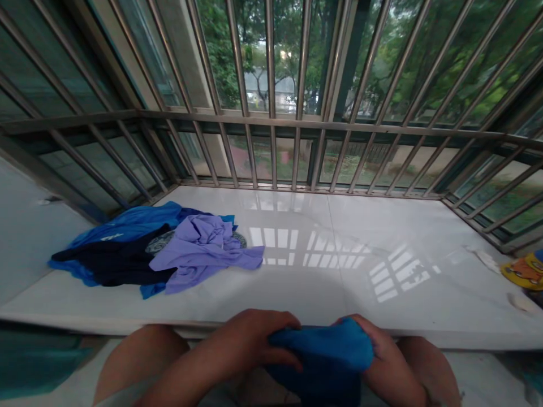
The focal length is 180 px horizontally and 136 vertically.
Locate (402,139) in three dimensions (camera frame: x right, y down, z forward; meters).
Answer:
(0.547, -0.352, 0.637)

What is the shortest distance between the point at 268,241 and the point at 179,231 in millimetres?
985

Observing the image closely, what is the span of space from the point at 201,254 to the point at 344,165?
186.00 inches

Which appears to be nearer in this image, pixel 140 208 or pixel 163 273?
pixel 163 273

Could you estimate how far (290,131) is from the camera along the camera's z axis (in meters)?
0.71

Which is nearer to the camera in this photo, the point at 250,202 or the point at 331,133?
the point at 331,133

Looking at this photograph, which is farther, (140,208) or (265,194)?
(265,194)

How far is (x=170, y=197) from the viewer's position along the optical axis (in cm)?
99.6

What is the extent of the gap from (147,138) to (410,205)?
131.6cm

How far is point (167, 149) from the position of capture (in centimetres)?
89.9

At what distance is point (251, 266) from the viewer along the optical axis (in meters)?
0.56

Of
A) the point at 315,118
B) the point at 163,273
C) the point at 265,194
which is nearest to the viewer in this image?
the point at 163,273

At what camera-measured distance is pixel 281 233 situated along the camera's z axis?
1.36m

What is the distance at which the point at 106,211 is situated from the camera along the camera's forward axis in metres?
0.78

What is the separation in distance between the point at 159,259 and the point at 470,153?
1270 mm

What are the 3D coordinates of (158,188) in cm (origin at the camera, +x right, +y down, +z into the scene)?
(-55.2, -9.9, 98.4)

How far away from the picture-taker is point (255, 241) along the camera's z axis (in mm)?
1457

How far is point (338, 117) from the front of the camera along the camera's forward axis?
638mm

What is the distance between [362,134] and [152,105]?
83.2cm

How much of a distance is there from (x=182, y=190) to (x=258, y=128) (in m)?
0.56

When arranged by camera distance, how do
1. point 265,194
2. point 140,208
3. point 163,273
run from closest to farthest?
1. point 163,273
2. point 140,208
3. point 265,194

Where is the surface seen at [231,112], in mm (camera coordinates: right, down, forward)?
(-148, -467, 696)

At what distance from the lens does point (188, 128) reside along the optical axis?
799 mm
